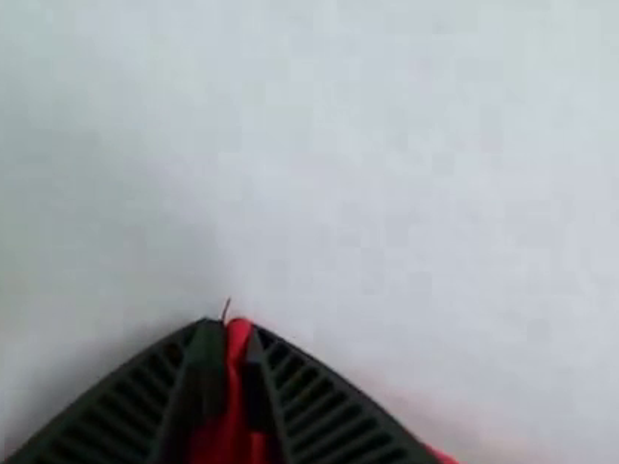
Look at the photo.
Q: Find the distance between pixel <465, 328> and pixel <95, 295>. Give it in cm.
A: 7.9
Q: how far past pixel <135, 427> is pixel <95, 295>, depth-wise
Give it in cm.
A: 3.6
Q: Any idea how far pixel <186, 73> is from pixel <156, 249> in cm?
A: 3.6
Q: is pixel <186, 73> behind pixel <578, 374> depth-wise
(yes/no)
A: no
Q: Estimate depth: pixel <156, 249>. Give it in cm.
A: 13.6
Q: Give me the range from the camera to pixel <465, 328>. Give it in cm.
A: 14.6
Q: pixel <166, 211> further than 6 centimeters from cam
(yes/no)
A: yes
